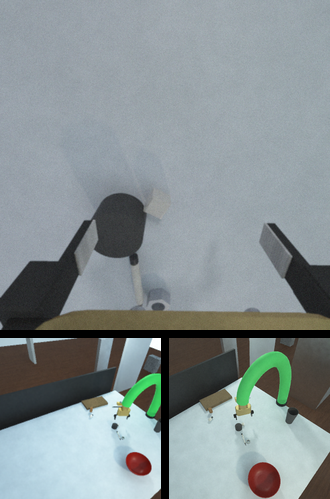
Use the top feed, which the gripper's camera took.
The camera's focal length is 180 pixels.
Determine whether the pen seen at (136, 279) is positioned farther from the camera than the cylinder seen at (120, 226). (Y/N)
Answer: Y
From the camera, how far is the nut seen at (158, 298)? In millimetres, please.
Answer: 213
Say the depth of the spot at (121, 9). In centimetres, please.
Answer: 12.3
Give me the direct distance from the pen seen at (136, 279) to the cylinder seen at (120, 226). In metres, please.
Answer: 0.095
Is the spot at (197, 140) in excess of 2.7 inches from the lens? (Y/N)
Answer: Y
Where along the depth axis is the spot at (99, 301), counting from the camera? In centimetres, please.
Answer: 23.3
